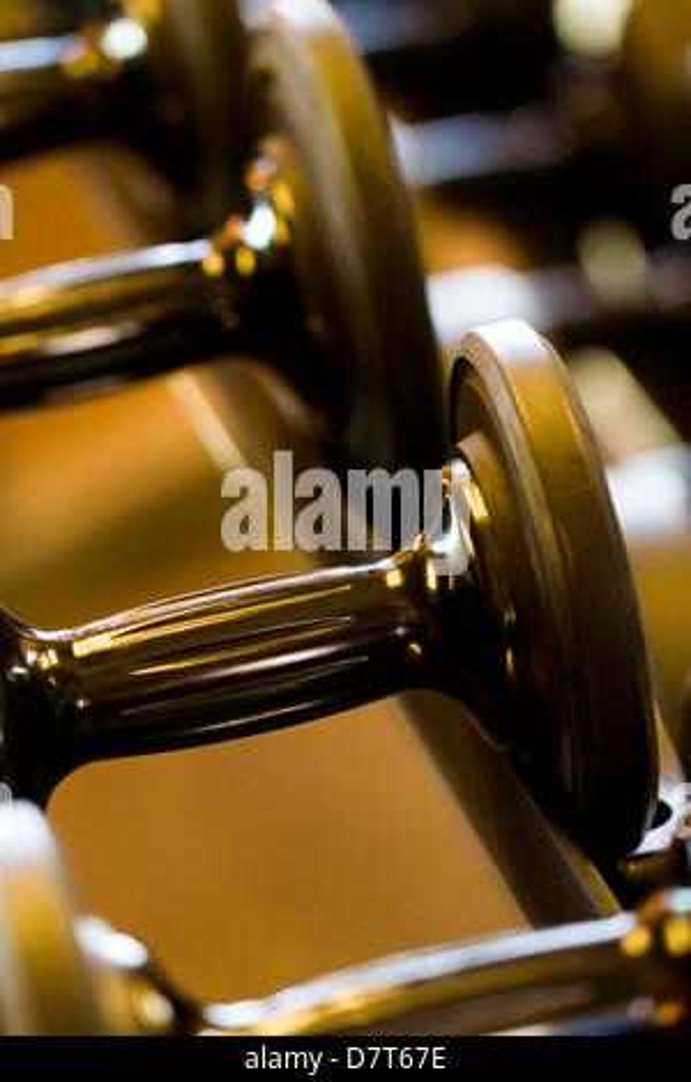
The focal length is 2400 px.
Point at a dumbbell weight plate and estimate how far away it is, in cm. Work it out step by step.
Pixel: (558, 585)
Edges: (498, 328), (618, 852)
Apparent span = √((618 - 498)² + (852 - 328)²) = 538 px
True span ≈ 12.5 cm
Depth = focal length · true span / apparent span = 2400 · 12.5 / 538 = 55.8 cm
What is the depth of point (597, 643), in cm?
54.6
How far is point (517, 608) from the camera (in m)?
0.573
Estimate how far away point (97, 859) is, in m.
0.604
